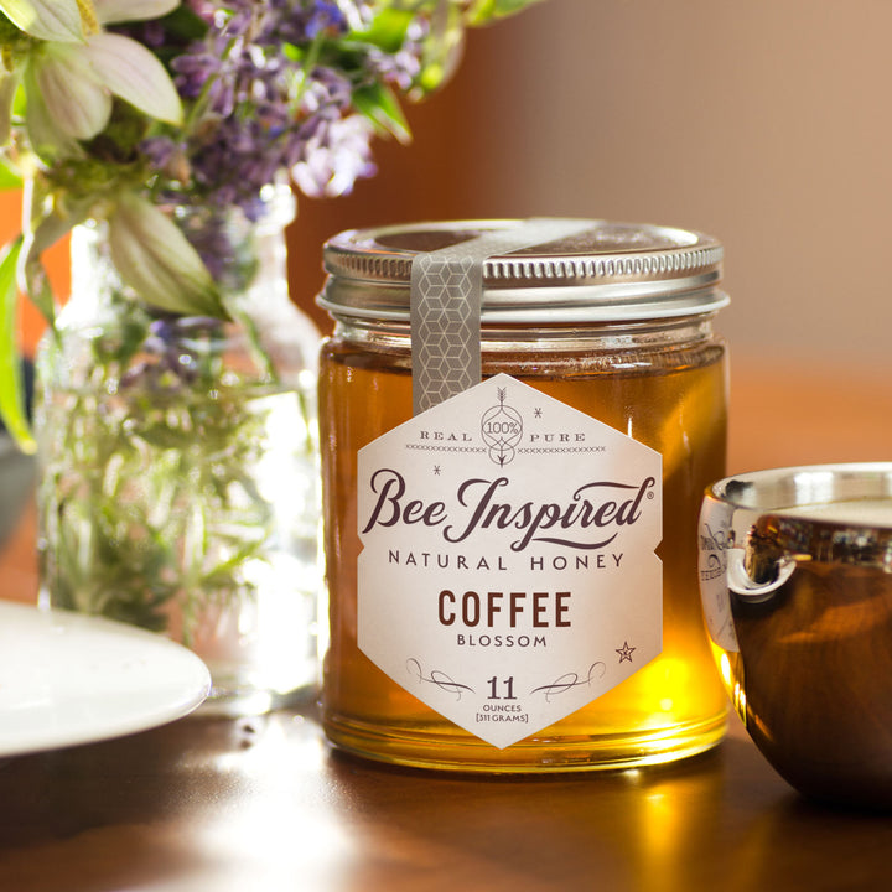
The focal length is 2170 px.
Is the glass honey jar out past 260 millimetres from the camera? Yes
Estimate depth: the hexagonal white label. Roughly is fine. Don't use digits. Three hundred seventy-five millimetres
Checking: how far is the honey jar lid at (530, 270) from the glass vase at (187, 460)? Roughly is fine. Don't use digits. Ninety-nine millimetres
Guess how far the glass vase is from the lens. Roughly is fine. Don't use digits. Four hundred thirty-eight millimetres
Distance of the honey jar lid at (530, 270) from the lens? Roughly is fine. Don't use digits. Three hundred seventy-three millimetres
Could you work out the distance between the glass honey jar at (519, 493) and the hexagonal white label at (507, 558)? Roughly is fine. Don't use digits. Eleven millimetres
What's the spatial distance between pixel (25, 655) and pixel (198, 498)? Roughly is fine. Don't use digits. Fifty-eight millimetres
